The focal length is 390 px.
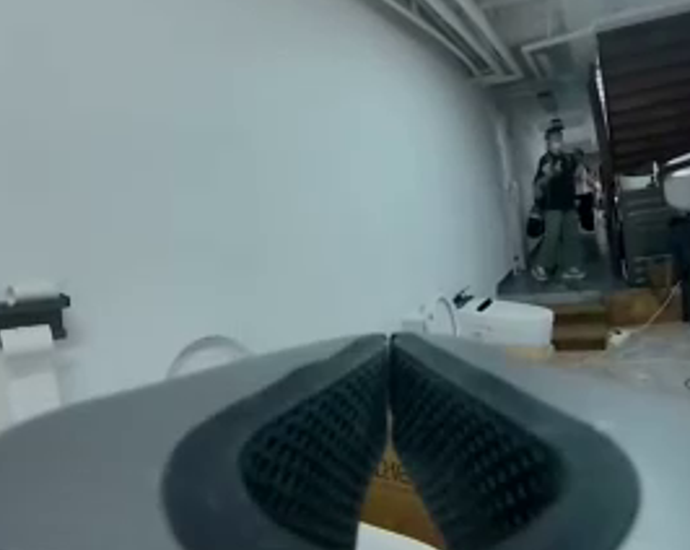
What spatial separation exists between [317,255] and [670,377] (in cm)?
219.8

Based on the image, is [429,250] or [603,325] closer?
[429,250]

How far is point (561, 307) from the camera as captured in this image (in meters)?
3.025

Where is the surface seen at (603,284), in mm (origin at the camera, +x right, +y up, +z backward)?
(2270, -196, -3162)

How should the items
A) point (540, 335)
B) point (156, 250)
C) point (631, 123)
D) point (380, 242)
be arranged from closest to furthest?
point (156, 250), point (380, 242), point (540, 335), point (631, 123)

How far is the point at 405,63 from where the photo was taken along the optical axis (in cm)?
222.4

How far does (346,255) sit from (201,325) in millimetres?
755

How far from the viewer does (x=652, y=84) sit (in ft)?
9.648

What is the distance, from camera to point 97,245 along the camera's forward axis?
2.989 feet

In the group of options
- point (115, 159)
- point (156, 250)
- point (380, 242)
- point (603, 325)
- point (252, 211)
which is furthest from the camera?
point (603, 325)

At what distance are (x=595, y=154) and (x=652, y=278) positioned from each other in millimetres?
2119

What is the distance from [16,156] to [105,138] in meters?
0.227

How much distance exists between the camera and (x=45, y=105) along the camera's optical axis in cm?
75.4

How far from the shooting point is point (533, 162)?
4.220 meters

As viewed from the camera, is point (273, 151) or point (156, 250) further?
point (273, 151)

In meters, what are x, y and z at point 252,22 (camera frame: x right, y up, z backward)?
(-0.365, 0.911, -1.228)

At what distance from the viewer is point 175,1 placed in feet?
3.179

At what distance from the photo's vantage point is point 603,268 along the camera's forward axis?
3523mm

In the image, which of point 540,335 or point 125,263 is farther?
point 540,335

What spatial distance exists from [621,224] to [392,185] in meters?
2.175

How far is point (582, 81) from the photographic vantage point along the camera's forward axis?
12.463ft

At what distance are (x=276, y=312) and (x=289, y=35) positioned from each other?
1.095 metres

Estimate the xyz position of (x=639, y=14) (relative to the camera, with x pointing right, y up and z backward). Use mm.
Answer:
(2406, 1941, -2159)
